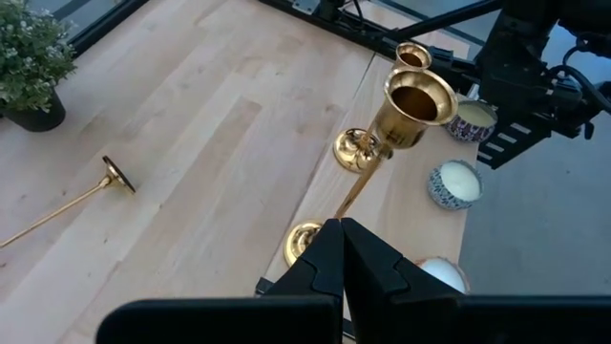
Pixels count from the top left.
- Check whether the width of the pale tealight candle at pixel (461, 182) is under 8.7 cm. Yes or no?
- Yes.
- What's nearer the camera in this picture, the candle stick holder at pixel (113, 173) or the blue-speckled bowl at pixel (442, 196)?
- It's the blue-speckled bowl.
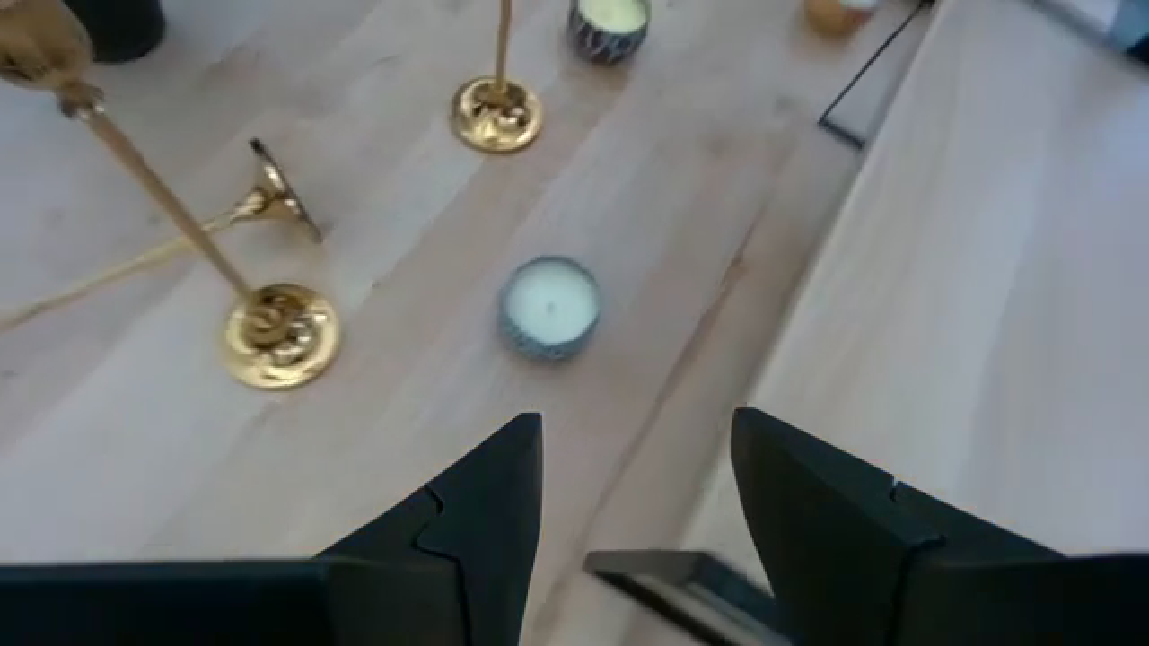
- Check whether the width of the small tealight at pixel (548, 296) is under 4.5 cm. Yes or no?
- No.
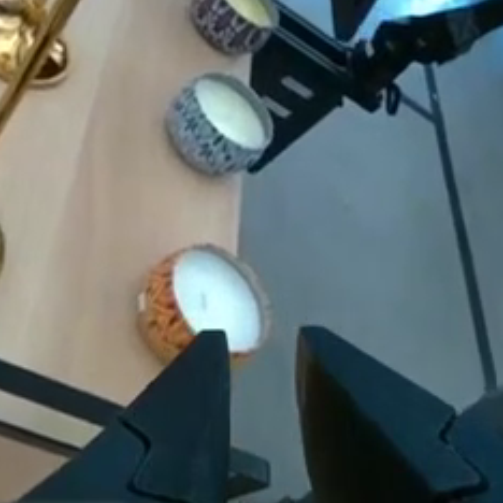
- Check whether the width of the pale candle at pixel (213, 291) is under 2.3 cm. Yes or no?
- No.
